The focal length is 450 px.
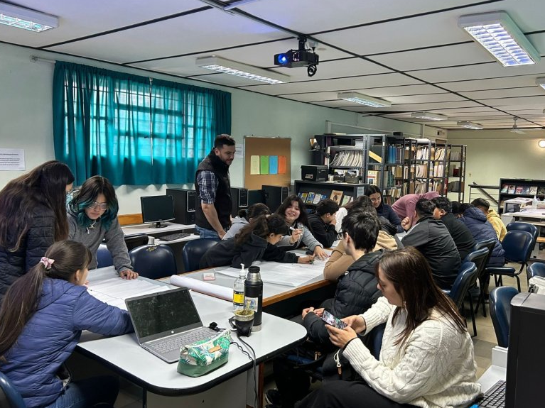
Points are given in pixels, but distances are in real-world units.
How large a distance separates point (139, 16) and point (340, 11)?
4.60ft

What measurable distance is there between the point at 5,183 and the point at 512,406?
4.62m

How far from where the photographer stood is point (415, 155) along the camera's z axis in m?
8.98

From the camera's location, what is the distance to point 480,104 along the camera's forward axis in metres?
7.51

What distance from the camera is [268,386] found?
3.15 meters

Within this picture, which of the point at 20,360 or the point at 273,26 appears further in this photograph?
the point at 273,26

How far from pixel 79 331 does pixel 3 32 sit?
9.97 feet

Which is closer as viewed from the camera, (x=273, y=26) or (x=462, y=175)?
(x=273, y=26)

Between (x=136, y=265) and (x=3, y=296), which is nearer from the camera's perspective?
(x=3, y=296)

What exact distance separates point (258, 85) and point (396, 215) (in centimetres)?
252

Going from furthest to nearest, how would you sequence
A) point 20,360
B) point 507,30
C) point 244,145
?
point 244,145
point 507,30
point 20,360

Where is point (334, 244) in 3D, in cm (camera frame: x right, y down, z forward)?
(62, 40, 448)

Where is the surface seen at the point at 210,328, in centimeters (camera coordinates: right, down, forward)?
(-29, 59, 214)

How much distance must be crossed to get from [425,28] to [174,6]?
1.78 m

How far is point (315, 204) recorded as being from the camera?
7312 millimetres

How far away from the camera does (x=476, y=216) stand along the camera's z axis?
5.14m

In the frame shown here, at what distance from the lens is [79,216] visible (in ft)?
9.38

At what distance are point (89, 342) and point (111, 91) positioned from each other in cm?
365

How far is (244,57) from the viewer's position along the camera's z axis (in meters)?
4.42

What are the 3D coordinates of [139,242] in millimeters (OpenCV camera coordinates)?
(-1384, 400, 4726)

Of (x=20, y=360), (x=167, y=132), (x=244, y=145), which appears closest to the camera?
(x=20, y=360)

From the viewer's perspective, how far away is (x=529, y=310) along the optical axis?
91 centimetres

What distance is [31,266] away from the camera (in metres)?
2.25
